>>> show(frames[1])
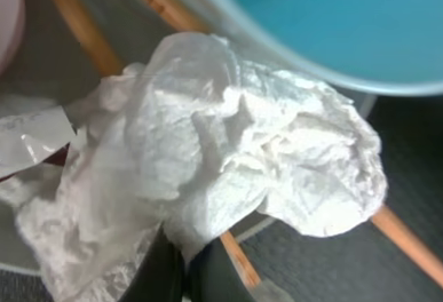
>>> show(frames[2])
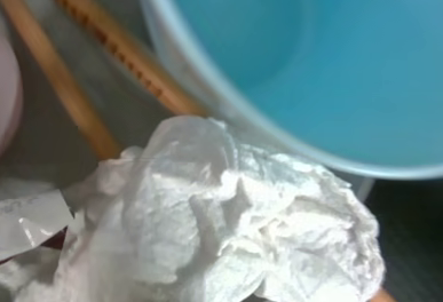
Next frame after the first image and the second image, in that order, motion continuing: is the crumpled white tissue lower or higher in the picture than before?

lower

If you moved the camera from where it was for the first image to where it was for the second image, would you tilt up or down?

up

